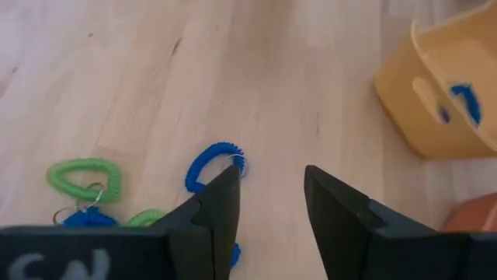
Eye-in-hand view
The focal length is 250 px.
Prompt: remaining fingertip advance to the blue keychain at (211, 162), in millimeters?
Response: About 123 millimeters.

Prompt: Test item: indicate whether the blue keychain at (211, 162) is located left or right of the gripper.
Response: Left.

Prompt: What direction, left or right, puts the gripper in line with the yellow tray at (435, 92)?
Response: Right.

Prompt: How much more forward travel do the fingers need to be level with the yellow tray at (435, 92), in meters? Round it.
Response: About 0.12 meters.

